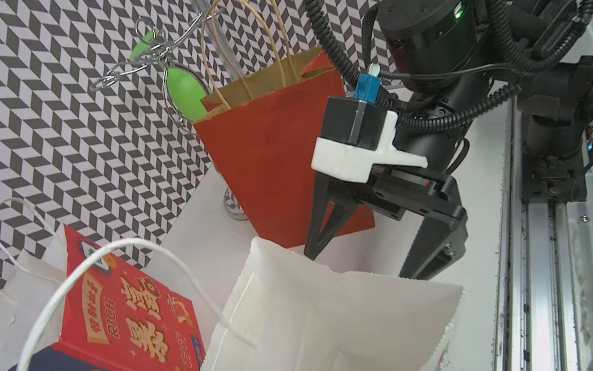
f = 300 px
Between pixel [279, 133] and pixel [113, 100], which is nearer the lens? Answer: pixel [279, 133]
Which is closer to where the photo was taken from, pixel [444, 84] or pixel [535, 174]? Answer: pixel [444, 84]
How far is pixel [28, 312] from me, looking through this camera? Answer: 30.3 centimetres
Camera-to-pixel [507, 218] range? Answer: 44.7 centimetres
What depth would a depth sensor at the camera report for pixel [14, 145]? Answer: 47.0 centimetres
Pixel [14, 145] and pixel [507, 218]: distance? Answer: 78.0 centimetres
